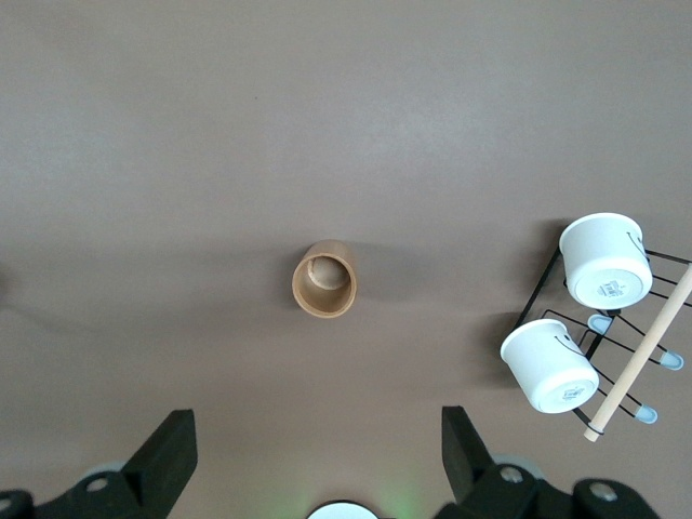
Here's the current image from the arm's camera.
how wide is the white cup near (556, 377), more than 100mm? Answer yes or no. no
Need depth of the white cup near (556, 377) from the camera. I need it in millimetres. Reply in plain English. That's 491mm.
